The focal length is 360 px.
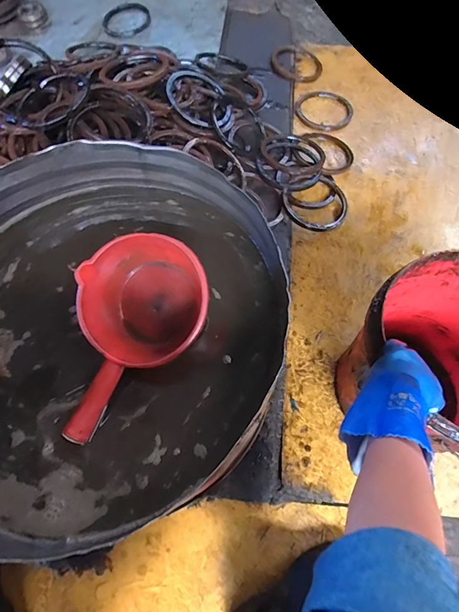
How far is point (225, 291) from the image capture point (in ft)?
1.932

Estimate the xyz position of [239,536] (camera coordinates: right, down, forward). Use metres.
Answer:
(0.020, 0.443, 0.695)

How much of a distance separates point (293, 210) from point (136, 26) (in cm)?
120.8

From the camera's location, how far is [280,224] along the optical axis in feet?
3.291

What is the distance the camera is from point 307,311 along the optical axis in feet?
2.992

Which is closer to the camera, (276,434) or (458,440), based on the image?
(458,440)

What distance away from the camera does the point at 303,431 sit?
2.533 ft

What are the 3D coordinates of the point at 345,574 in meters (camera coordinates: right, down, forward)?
(0.079, 0.182, 0.245)

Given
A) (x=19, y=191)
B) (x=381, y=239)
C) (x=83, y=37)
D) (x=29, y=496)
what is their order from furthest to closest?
(x=83, y=37) → (x=381, y=239) → (x=19, y=191) → (x=29, y=496)

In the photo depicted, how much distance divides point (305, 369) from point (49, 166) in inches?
25.69

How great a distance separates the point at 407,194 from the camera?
1.087m

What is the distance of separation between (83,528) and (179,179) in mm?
537

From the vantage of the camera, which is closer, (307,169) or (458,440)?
(458,440)

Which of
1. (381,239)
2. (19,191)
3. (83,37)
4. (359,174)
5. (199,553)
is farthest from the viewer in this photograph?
(83,37)

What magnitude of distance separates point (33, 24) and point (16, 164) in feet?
5.122

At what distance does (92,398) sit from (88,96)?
80.8 centimetres

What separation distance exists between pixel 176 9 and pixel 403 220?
1355mm

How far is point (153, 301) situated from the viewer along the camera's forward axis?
1.843 feet

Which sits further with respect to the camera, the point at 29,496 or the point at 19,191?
the point at 19,191

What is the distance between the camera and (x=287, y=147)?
3.723 feet

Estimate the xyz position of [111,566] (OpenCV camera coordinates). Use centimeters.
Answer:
(-22.1, 49.0, 67.8)

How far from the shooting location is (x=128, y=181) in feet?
2.199

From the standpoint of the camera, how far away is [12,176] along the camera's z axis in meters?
0.594
